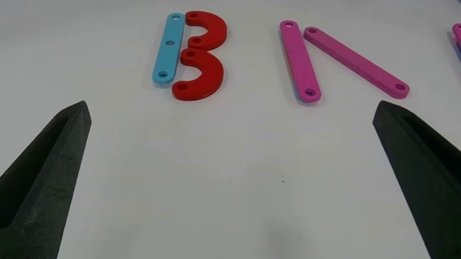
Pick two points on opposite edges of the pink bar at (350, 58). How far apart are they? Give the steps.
Real span ≈ 12.0 cm
Edge pixels: (305, 29), (406, 95)
Span in pixels = √((406 − 305)² + (95 − 29)²) = 121 px
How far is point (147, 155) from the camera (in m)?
0.281
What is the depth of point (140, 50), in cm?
37.2
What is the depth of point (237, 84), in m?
0.335
